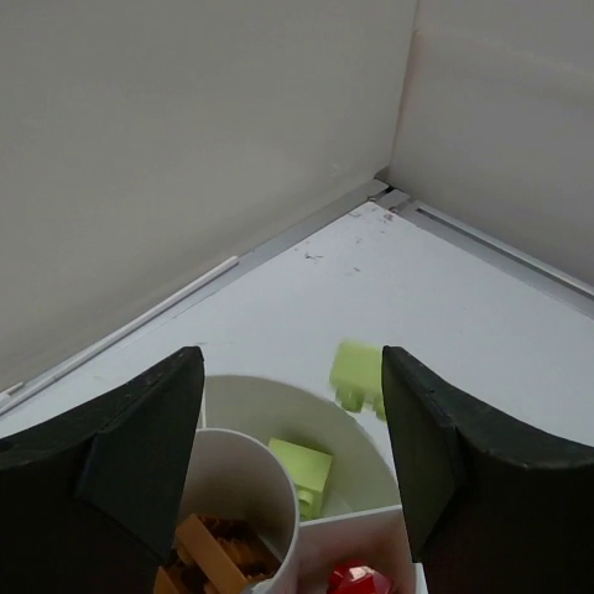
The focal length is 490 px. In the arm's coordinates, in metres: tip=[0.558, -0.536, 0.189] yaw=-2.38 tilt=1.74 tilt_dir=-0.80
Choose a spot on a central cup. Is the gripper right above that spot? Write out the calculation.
Central cup: at (241, 470)
Spot straight below the gripper: (284, 561)
Error right in the image: about -0.018 m
Error up in the image: about -0.005 m (measured parallel to the ground, though from here the point appears above the landing spot)
Image right, in the arm's axes = (cos(yaw), sin(yaw)) = (cos(-2.38), sin(-2.38)) = (-0.724, -0.690)
Image up, in the arm's axes = (-sin(yaw), cos(yaw)) = (0.690, -0.724)
Move = error right * image right + error up * image up = -0.018 * (-0.724, -0.690) + (-0.005) * (0.690, -0.724) = (0.010, 0.016) m
New position = tip + move = (0.558, -0.536) + (0.010, 0.016) = (0.568, -0.520) m
Length of the move = sqrt(0.010^2 + 0.016^2) = 0.019 m
Lined up (within 0.02 m)? 0.019 < 0.02, so yes
